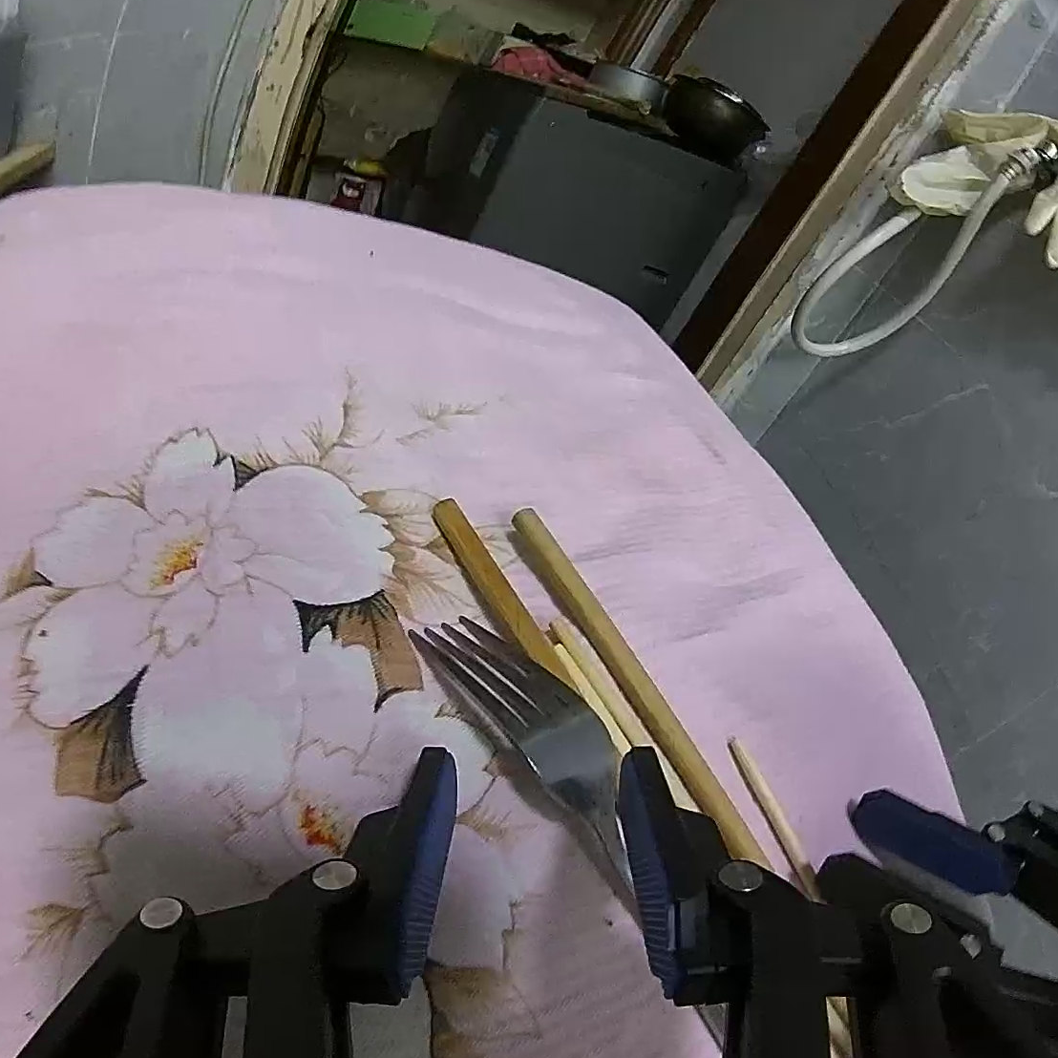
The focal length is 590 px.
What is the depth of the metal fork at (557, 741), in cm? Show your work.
Real size ≈ 2.1 cm
Edge pixels: (529, 765), (594, 712)
Size in the image = √((594 - 529)² + (765 - 712)²) = 84 px
Depth = focal length × real size / size in the image = 590 × 2.1 / 84 = 14.8 cm
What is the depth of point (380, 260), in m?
0.259
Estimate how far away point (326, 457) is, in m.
0.168
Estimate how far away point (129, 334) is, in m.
0.162
